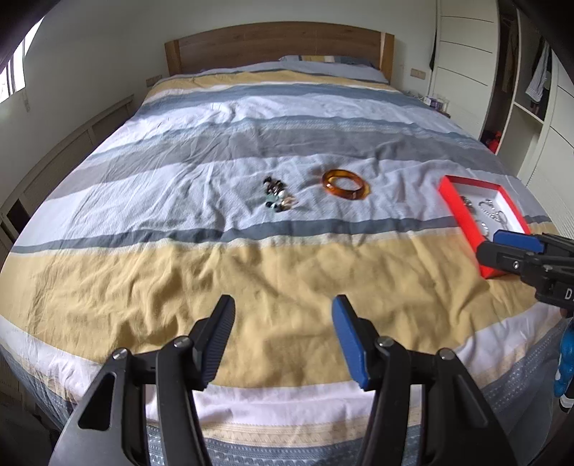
### How far is it from the point at <315, 283> over to the point at <109, 144>? (Unit: m) Answer in JSON.
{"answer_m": 0.905}

### Does the point at <344, 271> or the point at <238, 333> sit farther from the camera? Answer in JSON.
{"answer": "point at <344, 271>"}

### Compute the depth of the point at <455, 145> in camera coordinates. (Unit: m) Answer in JSON.
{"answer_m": 0.504}

### Depth reading at the point at <315, 283>? (Unit: m) Answer in JSON.
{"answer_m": 0.229}

